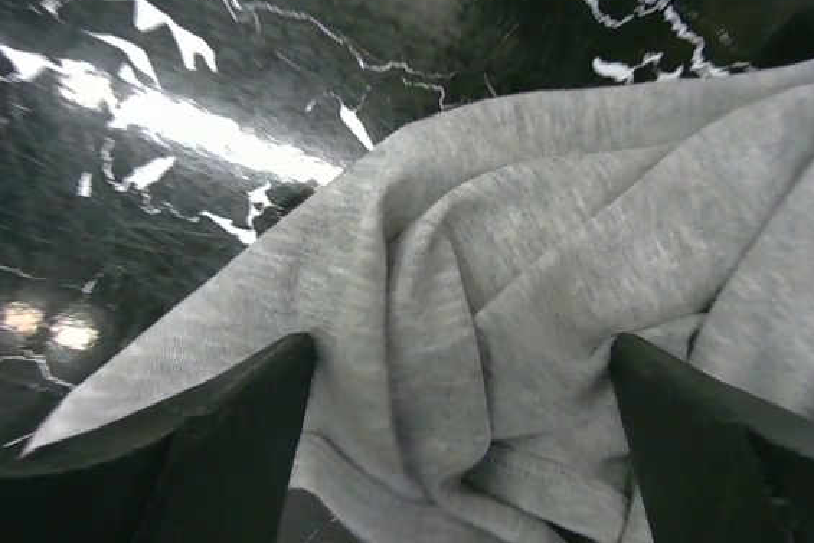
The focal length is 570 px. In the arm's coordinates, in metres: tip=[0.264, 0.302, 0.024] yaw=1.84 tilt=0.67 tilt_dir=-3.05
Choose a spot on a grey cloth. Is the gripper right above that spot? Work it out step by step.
Grey cloth: at (735, 215)
Going straight down, the gripper lands at: (460, 346)
Gap right in the image ~ 0.066 m
Gap up in the image ~ 0.035 m
Image right, in the arm's axes = (cos(yaw), sin(yaw)) = (cos(1.84), sin(1.84)) = (-0.266, 0.964)
Image up, in the arm's axes = (-sin(yaw), cos(yaw)) = (-0.964, -0.266)
Move = gap right * image right + gap up * image up = 0.066 * (-0.266, 0.964) + 0.035 * (-0.964, -0.266) = (-0.051, 0.054) m
Target = tip + move = (0.264, 0.302) + (-0.051, 0.054) = (0.213, 0.356) m
Distance to move = sqrt((-0.051)**2 + 0.054**2) = 0.074 m
Lined up (within 0.02 m)? 0.074 >= 0.02, so no
